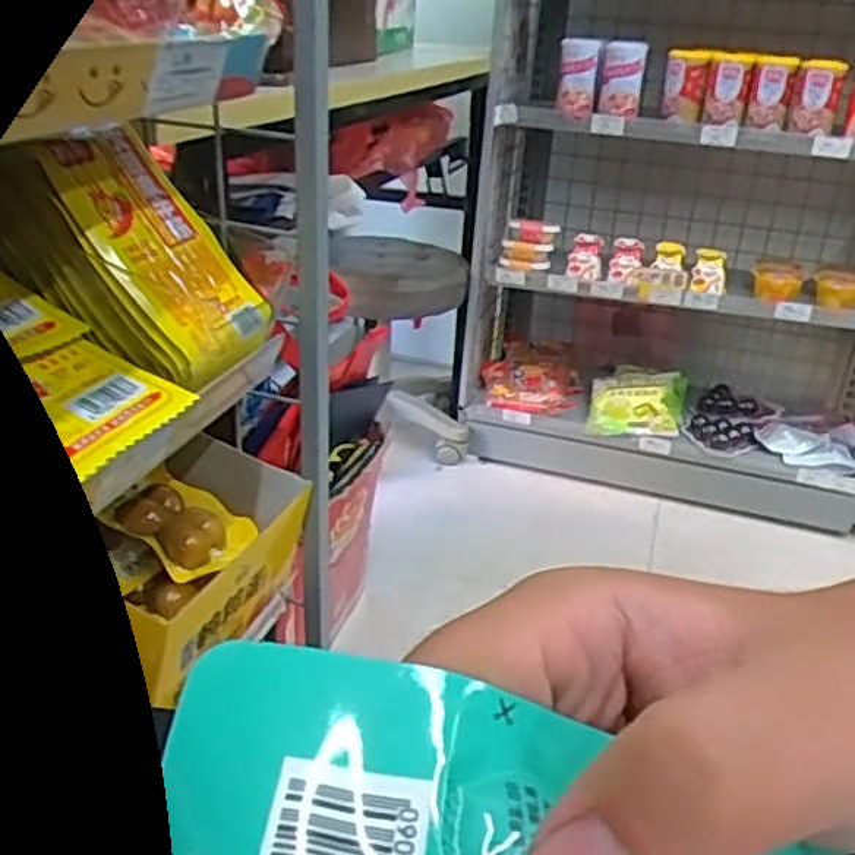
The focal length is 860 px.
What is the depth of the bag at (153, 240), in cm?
42.2
